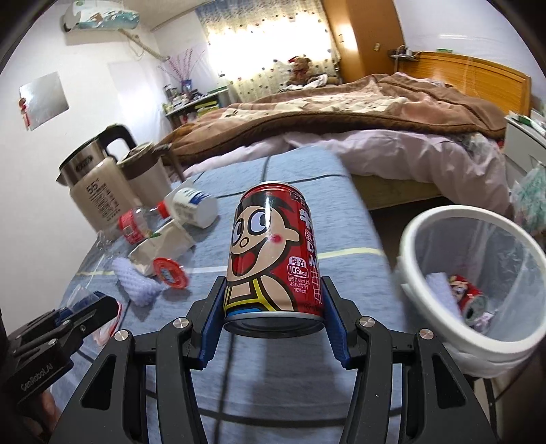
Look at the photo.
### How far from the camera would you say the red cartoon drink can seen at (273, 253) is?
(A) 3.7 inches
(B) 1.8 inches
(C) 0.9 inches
(A)

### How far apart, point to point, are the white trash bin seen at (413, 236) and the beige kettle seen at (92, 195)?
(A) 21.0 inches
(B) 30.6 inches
(A)

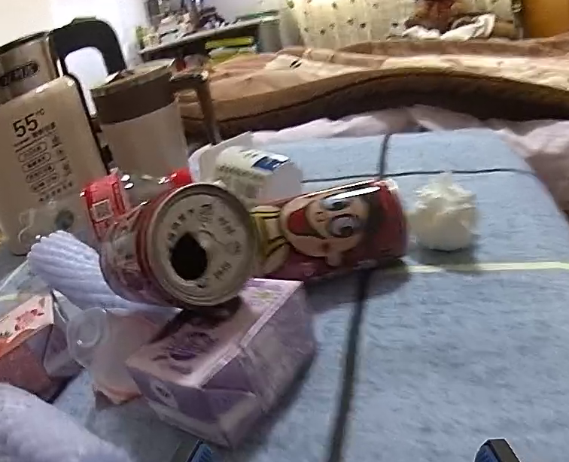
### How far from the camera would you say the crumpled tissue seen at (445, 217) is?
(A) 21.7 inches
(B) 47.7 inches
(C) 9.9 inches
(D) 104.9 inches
(C)

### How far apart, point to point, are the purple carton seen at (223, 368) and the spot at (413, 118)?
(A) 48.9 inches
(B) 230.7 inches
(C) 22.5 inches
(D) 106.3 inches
(C)

